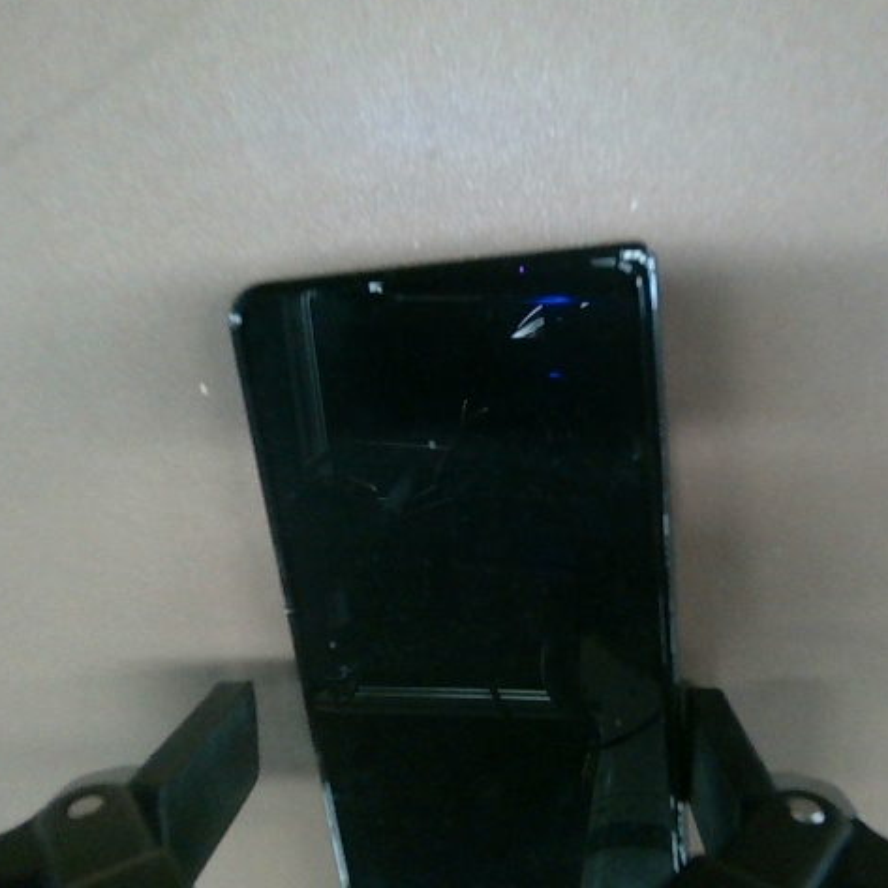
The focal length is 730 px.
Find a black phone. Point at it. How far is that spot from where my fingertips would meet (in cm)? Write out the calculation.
Where the fingertips would meet: pixel (476, 704), depth: about 16.4 cm
Black phone: pixel (455, 419), depth: about 12.0 cm
Ahead = object depth - fingertip depth = 12.0 - 16.4 = -4.4 cm
Right of the fingertips: about -0.1 cm
Down from the fingertips: about -6.3 cm
Straight-line distance = sqrt(ahead^2 + right^2 + down^2) = sqrt((-4.4)^2 + (-0.1)^2 + (-6.3)^2) = 7.7 cm
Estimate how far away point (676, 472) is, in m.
0.130
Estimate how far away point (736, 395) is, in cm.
12.5
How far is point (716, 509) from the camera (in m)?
0.131
